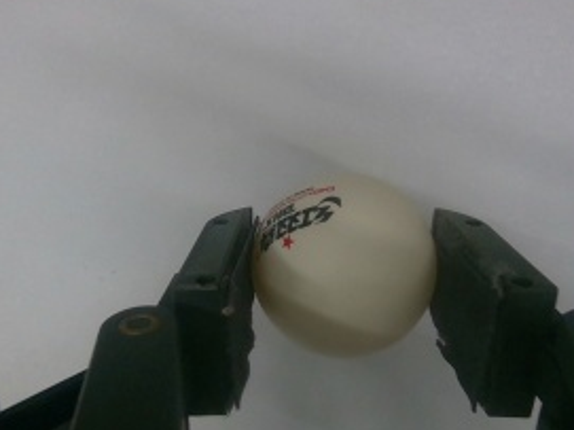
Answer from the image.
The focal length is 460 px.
If I'm looking through this camera, how far away is pixel (111,176) (millimeters)? No need to be exact. Digits only. -> 167
Find the depth of pixel (295,367). Measure in millimeters. No need to be exact. Digits only. -> 150
Find the depth of pixel (560,331). Measure in millimeters. No need to be exact. Digits only. -> 65
At what distance from the camera does pixel (178,109) appear (millimeters)? No need to be exact. Digits only. -> 174
Pixel (435,102) is how far from the camera (millimeters)? No need to be exact. Digits only. -> 173
Is pixel (422,149) at less than 70mm from the camera? Yes or no? -> no
Tell me the distance between the camera and pixel (68,28). Measure in millimeters. No need to be exact. Digits only. -> 183
